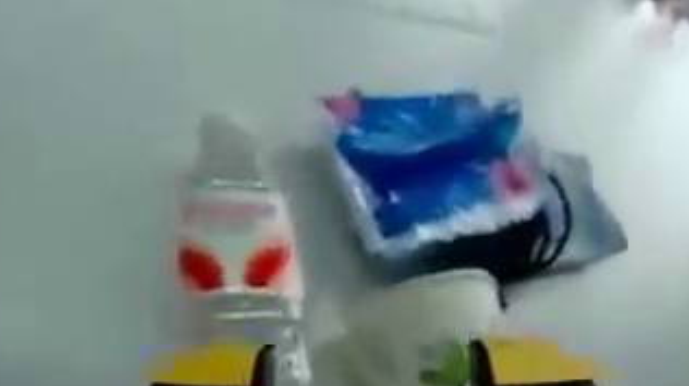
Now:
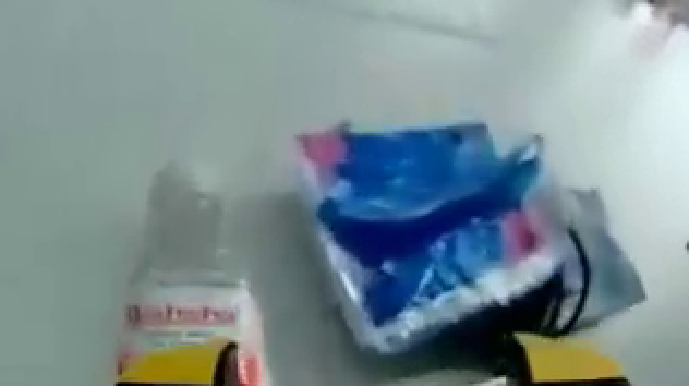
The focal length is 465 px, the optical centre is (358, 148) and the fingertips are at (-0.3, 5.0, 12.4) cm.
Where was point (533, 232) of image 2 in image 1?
[519, 178]
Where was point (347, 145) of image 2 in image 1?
[361, 106]
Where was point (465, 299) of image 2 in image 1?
[458, 225]
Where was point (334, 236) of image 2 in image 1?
[349, 162]
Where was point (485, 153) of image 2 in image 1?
[476, 110]
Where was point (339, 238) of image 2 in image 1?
[353, 163]
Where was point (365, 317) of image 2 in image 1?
[374, 228]
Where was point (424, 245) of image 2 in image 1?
[424, 179]
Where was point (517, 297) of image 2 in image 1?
[504, 228]
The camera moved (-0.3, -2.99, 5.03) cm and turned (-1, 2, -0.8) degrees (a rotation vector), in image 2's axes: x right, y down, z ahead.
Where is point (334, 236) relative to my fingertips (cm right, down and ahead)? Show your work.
Same point in image 1: (349, 162)
Lens distortion: small
With the camera's turn undone = (349, 162) rotated by (1, -2, 0.8) degrees = (333, 154)
Disparity in y = 154 - 236 = -82 px
Pixels from centre = 154 - 148 = 6 px
Depth = (focal length * move down - pixels from centre * move ahead) / disparity = (465 * (-2.99) - 6 * 5.03) / (-82) = (-1390.35 - 30.18) / (-82) = -1420.53 / (-82) = 17.3 cm
Right of the camera = (x - centre x) * depth / focal length = (334 - 358) * 17.3 / 465 = -0.9 cm
Down from the camera = (y - centre y) * depth / focal length = (236 - 148) * 17.3 / 465 = 3.3 cm
From the fingertips = (right, down, depth) - fingertips = (-0.9, 3.3, 17.3) - (-0.3, 5.0, 12.4) = (-0.6, -1.7, 4.9) cm
If I closed now, would that point be between the fingertips? no
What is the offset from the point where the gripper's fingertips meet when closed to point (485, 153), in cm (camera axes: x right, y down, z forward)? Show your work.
Same point in image 1: (476, 110)
Lens distortion: small
With the camera's turn undone = (476, 110) rotated by (1, -2, 0.8) degrees = (460, 104)
Disparity in y = 104 - 153 = -49 px
Pixels from centre = 104 - 148 = -44 px
Depth = (focal length * move down - pixels from centre * move ahead) / disparity = (465 * (-2.99) - (-44) * 5.03) / (-49) = (-1390.35 - (-221.32)) / (-49) = -1169.03 / (-49) = 23.9 cm
Right of the camera ≈ 6.7 cm
Down from the camera ≈ 0.3 cm
From the fingertips = (right, down, depth) - fingertips = (6.7, 0.3, 23.9) - (-0.3, 5.0, 12.4) = (7.0, -4.7, 11.5) cm
If I closed now, would that point be between the fingertips? no
